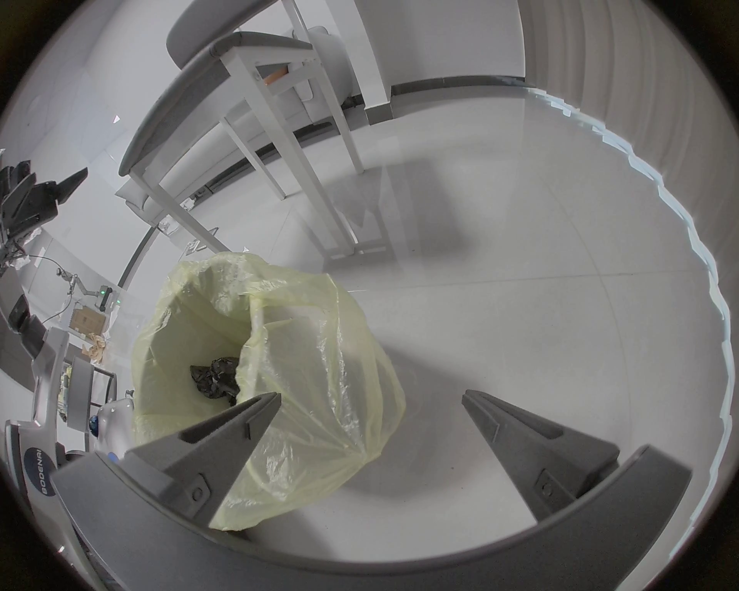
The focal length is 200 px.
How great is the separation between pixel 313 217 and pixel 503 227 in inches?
20.20

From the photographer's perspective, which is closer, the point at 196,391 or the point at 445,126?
the point at 196,391

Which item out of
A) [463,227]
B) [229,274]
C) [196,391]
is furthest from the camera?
[463,227]

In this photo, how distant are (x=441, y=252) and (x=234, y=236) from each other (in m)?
0.795

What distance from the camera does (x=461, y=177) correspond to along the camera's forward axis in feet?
1.546

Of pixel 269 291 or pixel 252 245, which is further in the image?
pixel 252 245

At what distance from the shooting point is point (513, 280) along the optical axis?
306mm

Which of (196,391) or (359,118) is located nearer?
(196,391)

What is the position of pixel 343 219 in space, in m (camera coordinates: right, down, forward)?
(-0.068, -0.209, 0.523)

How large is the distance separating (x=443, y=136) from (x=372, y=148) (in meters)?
0.293

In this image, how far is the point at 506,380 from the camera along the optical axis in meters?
0.244

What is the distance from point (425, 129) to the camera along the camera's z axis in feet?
2.265

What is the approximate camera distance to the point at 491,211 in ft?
1.273

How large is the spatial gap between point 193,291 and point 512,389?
0.444 meters

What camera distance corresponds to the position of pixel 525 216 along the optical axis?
14.01 inches

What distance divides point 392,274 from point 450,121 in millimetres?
858

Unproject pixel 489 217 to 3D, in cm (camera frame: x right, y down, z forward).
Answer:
(26.6, -17.1, 38.2)

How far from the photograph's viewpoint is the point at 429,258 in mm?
381

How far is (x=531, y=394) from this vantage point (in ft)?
0.725

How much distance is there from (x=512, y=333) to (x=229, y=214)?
1.243 m

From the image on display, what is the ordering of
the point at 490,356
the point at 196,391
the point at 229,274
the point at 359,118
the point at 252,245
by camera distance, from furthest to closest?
the point at 359,118, the point at 252,245, the point at 490,356, the point at 196,391, the point at 229,274

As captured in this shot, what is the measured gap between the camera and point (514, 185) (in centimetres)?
40.6

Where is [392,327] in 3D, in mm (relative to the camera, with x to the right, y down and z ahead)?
(41, 54, 340)
